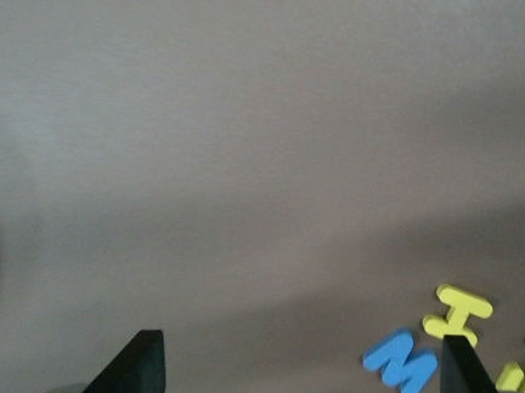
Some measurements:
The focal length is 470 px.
[request] how far ahead of the gripper tips is the blue letter seen at (406, 369) along its axis
a: 71 millimeters
b: 106 millimeters
[reply] b
[request] For this frame, decide whether the end effector is aligned with the blue letter seen at (406, 369) to within 40 millimeters.
a: Yes
b: No
[reply] b
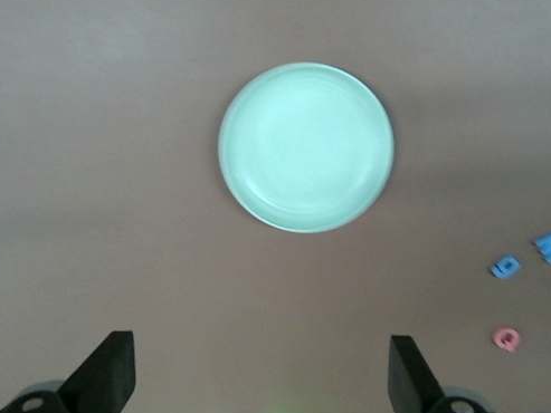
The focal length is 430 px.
[request] how far ahead of the gripper tips is the green plate seen at (306, 133) along its axis
a: 365 millimeters
b: 771 millimeters
[reply] a
